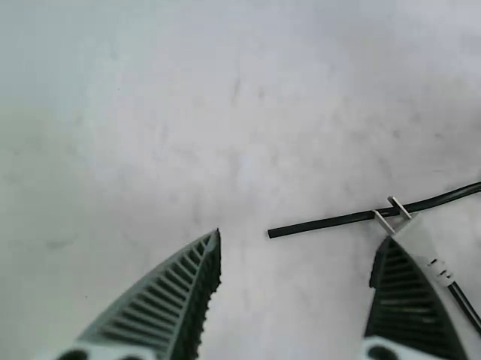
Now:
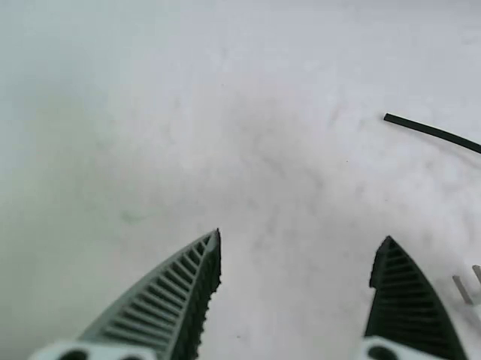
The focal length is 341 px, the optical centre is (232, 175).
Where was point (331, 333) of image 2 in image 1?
[277, 298]
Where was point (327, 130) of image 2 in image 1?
[231, 105]
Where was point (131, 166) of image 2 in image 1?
[48, 190]
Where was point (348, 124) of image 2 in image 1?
[250, 94]
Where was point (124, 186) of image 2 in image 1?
[46, 211]
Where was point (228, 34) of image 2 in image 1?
[114, 34]
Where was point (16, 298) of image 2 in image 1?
out of view
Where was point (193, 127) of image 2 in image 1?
[100, 135]
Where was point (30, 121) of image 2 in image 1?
out of view
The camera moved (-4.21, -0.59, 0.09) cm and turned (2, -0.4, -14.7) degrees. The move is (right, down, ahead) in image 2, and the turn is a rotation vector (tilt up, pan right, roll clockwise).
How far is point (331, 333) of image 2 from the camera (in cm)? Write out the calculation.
Match in image 1: (277, 298)
Lens distortion: small
With the camera's turn undone = (277, 298) rotated by (-2, 0.4, 14.7) degrees = (245, 319)
Shift in x = 245 − 331 = -86 px
Pixels from centre = 245 − 232 = 13 px
Depth = (focal length × move right − pixels from centre × move ahead) / shift = (341 × (-4.21) − 13 × 0.09) / (-86) = (-1435.61 − 1.17) / (-86) = -1436.78 / (-86) = 16.7 cm
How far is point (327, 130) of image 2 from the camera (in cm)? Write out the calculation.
Match in image 1: (231, 105)
Lens distortion: small
With the camera's turn undone = (231, 105) rotated by (-2, 0.4, 14.7) degrees = (250, 120)
Shift in x = 250 − 327 = -77 px
Pixels from centre = 250 − 232 = 18 px
Depth = (focal length × move right − pixels from centre × move ahead) / shift = (341 × (-4.21) − 18 × 0.09) / (-77) = (-1435.61 − 1.62) / (-77) = -1437.23 / (-77) = 18.7 cm
